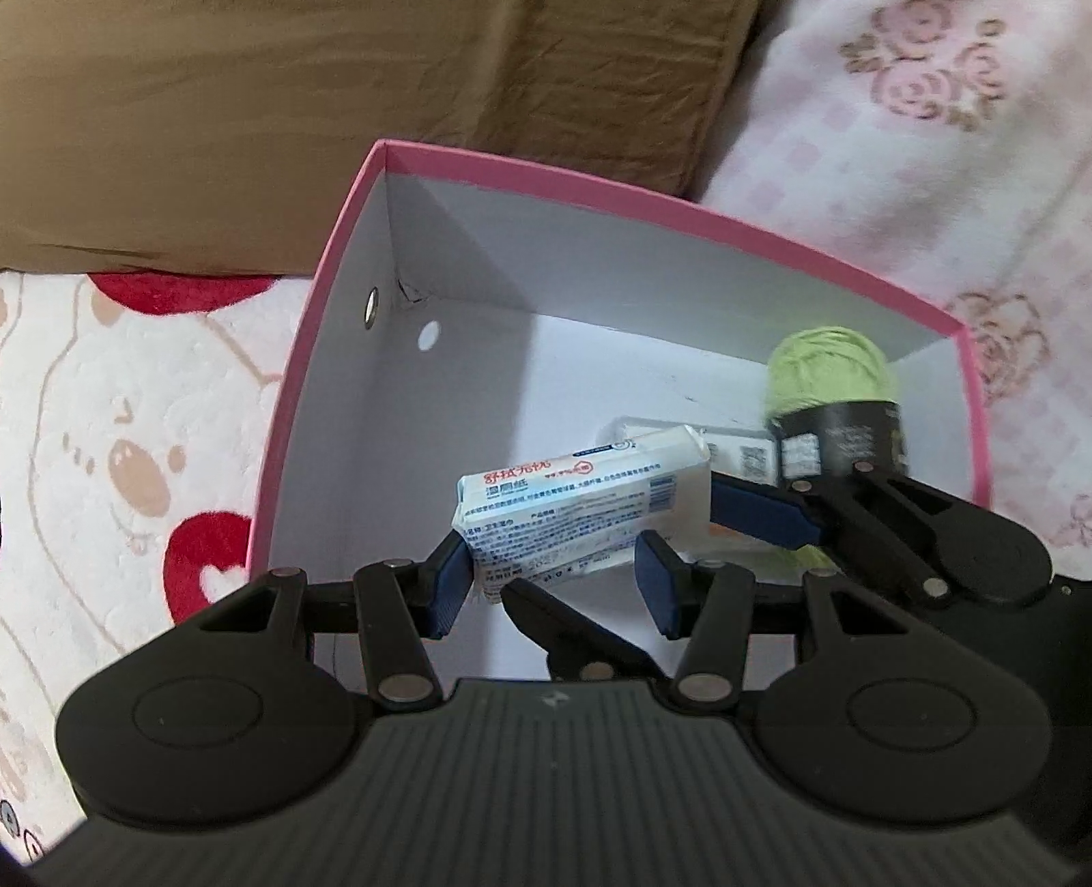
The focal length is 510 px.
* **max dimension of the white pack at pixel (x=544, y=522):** 73 mm.
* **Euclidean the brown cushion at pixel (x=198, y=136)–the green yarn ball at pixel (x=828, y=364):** 312 mm.
